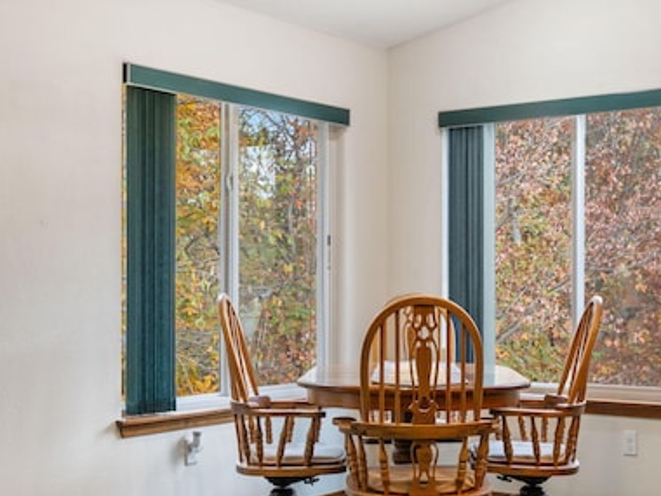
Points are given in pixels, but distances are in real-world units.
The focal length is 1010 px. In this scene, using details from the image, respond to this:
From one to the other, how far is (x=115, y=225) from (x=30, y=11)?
0.84 meters

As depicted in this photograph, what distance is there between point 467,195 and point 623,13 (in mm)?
1152

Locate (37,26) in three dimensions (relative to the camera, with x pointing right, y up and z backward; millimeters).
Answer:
(-1064, 804, -3831)

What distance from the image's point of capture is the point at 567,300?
15.7 feet

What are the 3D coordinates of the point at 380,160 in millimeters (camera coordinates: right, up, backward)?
(263, 458, -5360)

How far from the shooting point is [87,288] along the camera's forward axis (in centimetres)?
396

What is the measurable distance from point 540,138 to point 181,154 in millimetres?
1736

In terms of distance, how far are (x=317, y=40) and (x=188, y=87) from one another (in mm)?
934

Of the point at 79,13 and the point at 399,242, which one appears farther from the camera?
the point at 399,242

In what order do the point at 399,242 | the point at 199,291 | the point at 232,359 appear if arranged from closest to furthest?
the point at 232,359, the point at 199,291, the point at 399,242

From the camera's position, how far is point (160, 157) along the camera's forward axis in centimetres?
426

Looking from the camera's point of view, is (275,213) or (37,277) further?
(275,213)

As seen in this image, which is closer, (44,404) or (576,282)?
(44,404)

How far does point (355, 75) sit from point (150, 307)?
69.7 inches

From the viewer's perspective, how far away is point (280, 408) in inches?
145

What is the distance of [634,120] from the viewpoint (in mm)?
4629

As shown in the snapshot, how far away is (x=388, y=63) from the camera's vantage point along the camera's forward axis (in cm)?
544

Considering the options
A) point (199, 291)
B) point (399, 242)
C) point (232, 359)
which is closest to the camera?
point (232, 359)

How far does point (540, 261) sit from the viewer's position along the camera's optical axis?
490cm

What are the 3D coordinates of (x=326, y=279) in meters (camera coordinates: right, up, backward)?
(-0.02, -0.16, -5.15)

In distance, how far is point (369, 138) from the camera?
209 inches

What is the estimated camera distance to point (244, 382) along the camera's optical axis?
3.72 m

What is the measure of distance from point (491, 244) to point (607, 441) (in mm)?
1125
